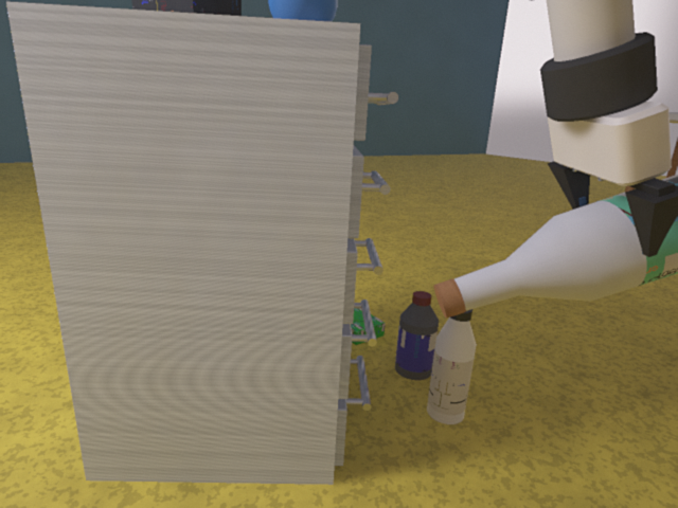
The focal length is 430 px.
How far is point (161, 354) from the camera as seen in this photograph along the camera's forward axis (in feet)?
1.42

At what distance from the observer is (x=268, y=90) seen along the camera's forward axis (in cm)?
36.0

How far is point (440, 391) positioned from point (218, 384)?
0.30 m

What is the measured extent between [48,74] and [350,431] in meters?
0.51

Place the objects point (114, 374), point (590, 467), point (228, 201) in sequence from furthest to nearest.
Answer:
point (590, 467), point (114, 374), point (228, 201)

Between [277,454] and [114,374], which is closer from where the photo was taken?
[114,374]

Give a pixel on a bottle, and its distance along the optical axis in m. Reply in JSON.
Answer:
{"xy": [416, 338], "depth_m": 0.672}

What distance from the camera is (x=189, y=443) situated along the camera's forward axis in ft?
1.54

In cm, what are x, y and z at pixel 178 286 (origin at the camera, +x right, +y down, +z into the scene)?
(-15.3, 3.1, 41.1)

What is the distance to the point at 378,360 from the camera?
0.75 m

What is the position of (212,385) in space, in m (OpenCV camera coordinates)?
(-0.131, 0.136, 0.447)

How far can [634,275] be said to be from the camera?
33.0 cm

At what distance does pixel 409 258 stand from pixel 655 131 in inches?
39.93

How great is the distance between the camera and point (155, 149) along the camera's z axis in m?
0.37

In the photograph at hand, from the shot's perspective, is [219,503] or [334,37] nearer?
[334,37]

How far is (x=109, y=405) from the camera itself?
0.45m

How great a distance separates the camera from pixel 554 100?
1.008 ft

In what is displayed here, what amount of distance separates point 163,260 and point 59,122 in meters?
0.14
